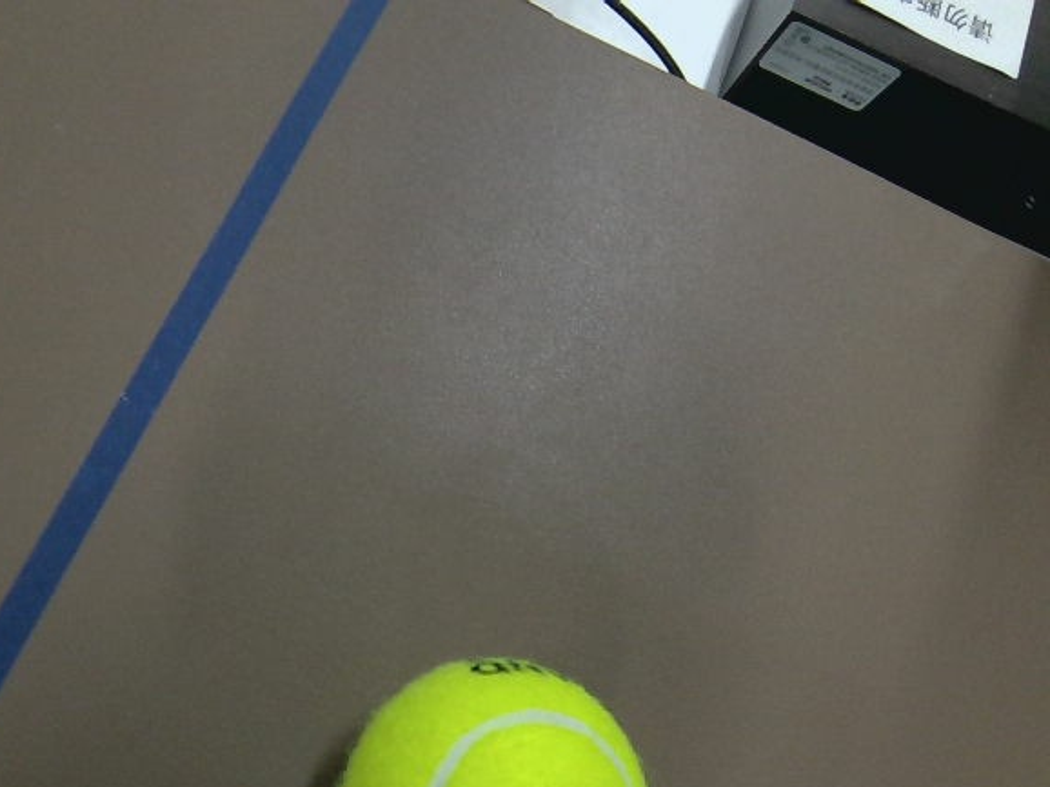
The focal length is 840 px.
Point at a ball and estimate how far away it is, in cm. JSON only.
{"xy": [491, 767], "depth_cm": 16.6}
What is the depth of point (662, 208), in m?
0.262
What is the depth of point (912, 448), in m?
0.261
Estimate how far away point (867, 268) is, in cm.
27.0
